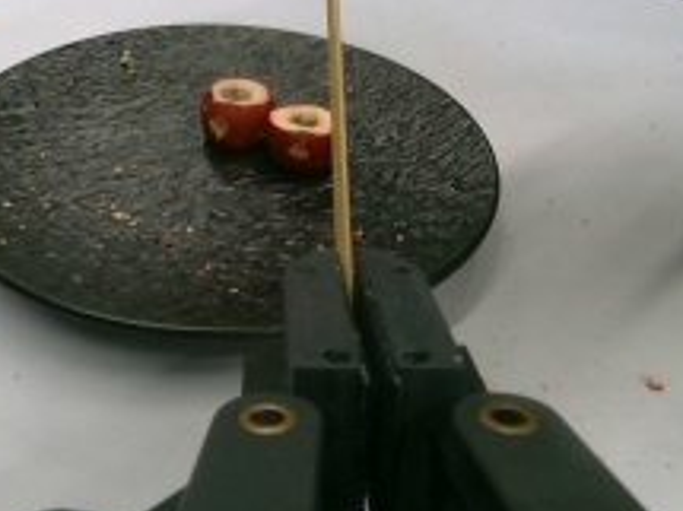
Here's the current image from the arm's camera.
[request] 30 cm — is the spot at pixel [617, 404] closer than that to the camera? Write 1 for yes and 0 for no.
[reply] 1
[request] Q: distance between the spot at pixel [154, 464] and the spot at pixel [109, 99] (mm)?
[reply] Approximately 174 mm
